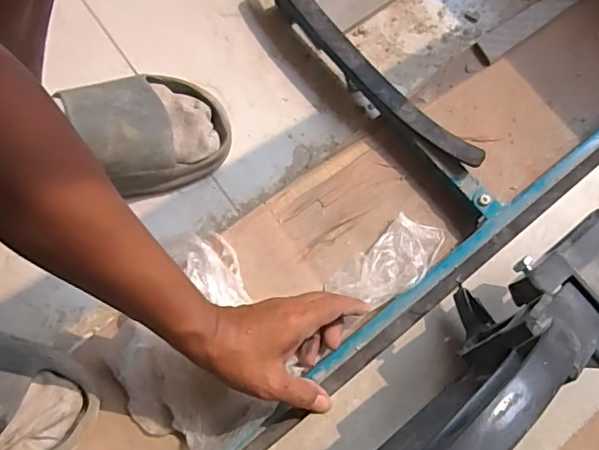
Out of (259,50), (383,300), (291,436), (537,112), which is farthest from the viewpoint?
(259,50)

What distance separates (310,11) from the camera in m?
0.539

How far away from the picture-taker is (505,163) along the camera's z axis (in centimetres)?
51.6

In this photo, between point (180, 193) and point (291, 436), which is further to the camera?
point (180, 193)

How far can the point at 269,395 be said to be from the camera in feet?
1.307

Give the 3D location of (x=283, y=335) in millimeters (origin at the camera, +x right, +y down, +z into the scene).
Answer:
(-10, 87, 404)

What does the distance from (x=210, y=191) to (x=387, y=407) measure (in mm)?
276

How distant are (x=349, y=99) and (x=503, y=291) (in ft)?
0.853

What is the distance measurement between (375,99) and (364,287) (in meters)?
0.191

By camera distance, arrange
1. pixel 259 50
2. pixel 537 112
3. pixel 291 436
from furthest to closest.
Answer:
pixel 259 50 > pixel 537 112 > pixel 291 436

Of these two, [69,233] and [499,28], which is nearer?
[69,233]

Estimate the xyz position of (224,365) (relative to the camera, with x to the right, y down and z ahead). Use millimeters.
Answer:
(-54, 106, 396)

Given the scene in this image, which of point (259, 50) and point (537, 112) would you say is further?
point (259, 50)

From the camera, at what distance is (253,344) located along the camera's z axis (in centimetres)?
40.1

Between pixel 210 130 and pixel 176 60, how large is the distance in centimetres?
11.3

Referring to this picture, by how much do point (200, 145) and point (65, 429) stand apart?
0.278 meters

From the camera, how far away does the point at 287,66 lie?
1.898ft

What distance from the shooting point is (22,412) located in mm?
460

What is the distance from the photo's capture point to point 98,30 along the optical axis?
613 mm

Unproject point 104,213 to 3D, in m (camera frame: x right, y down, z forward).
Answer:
(-0.116, -0.006, 0.337)

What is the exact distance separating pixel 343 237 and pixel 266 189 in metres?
0.096

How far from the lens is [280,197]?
20.86 inches

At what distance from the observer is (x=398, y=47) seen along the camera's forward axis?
57.3 centimetres
